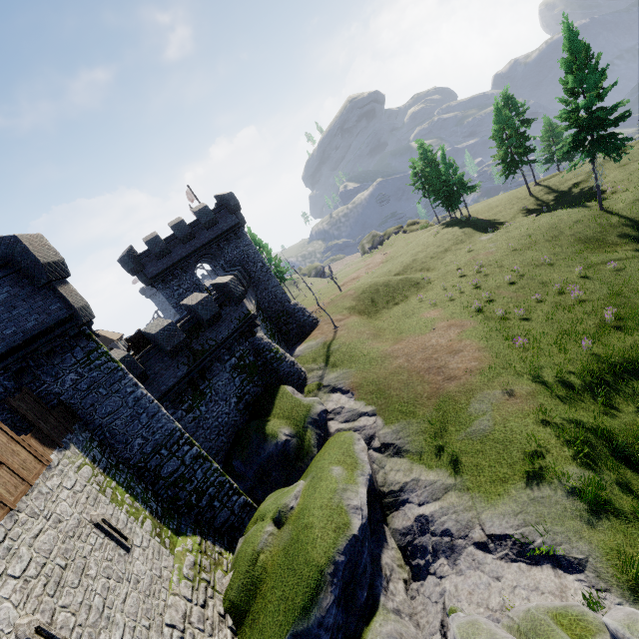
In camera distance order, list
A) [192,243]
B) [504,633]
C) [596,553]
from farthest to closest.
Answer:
[192,243] > [596,553] > [504,633]

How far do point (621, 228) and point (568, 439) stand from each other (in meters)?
24.0

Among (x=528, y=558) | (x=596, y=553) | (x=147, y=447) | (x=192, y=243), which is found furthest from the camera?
(x=192, y=243)

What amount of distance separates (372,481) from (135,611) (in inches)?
396

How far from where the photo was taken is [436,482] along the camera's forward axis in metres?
13.7

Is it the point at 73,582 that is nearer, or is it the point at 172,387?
the point at 73,582

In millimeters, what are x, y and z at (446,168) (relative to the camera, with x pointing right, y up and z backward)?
(17643, 20964, -44281)

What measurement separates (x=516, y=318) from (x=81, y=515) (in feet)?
78.5

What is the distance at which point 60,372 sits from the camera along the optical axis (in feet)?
39.5

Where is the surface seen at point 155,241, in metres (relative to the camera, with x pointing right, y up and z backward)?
(-14.40, 6.87, -28.02)

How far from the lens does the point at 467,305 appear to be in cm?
2367

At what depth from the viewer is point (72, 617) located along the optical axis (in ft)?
23.6

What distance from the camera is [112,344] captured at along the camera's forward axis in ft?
205

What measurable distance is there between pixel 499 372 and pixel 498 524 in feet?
24.2

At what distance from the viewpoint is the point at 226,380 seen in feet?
72.9

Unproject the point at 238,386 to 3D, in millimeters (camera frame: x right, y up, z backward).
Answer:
(-5802, -4805, -22781)

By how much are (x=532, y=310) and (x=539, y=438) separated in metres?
12.4

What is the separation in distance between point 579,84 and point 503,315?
19.3 meters

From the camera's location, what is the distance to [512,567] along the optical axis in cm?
932

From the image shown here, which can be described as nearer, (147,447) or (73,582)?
(73,582)

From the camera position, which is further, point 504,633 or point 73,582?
point 73,582

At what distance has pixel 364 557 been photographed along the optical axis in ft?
37.1

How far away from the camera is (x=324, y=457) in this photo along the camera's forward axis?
17000 millimetres
